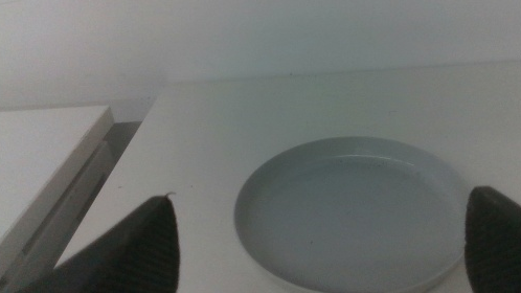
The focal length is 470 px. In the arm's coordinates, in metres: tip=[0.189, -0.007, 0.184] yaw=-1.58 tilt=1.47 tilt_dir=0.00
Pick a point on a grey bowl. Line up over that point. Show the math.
Grey bowl: at (350, 211)
Where the gripper would land: below the picture
Offset right in the picture: about 0.022 m
Offset up in the picture: about 0.201 m
Picture right, in the arm's axes = (cos(yaw), sin(yaw)) = (cos(-1.58), sin(-1.58)) = (-0.009, -1.000)
Picture up, in the arm's axes = (-sin(yaw), cos(yaw)) = (1.000, -0.009)
Move = offset right * picture right + offset up * picture up = 0.022 * (-0.009, -1.000) + 0.201 * (1.000, -0.009) = (0.201, -0.024) m
Goal = tip + move = (0.189, -0.007) + (0.201, -0.024) = (0.390, -0.031) m
Distance to move = sqrt(0.201^2 + (-0.024)^2) = 0.202 m
Lined up to begin with (within 0.02 m)? 0.202 >= 0.02, so no
